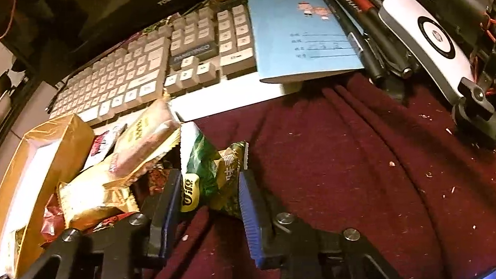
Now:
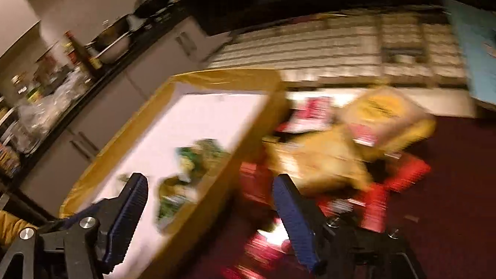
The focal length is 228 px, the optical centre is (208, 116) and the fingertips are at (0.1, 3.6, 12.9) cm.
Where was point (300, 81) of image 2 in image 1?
[98, 117]
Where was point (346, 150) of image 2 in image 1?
[108, 180]
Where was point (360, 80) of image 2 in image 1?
[141, 101]
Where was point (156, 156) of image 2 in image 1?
[21, 210]
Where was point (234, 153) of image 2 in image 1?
[36, 201]
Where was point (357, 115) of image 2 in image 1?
[124, 142]
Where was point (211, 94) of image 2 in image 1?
[51, 145]
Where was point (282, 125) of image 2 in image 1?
[83, 165]
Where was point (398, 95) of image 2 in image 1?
[162, 108]
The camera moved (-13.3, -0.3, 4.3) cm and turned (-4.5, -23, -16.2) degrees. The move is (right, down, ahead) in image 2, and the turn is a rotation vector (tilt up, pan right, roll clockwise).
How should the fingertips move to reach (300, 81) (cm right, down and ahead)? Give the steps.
Match in image 1: (98, 117)
Lens distortion: too large to triangulate
Estimated depth ≈ 26.3 cm
Right of the camera ≈ 11.3 cm
Down from the camera ≈ -4.3 cm
From the fingertips = (right, down, depth) - fingertips = (11.3, -4.3, 26.3) - (0.1, 3.6, 12.9) = (11.2, -7.9, 13.4) cm
Is that point where the fingertips would close? no
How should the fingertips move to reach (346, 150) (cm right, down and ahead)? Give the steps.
Match in image 1: (108, 180)
Lens distortion: too large to triangulate
Estimated depth ≈ 16.3 cm
Right of the camera ≈ 11.4 cm
Down from the camera ≈ 2.8 cm
From the fingertips = (right, down, depth) - fingertips = (11.4, 2.8, 16.3) - (0.1, 3.6, 12.9) = (11.3, -0.8, 3.4) cm
Is that point where the fingertips would close? no
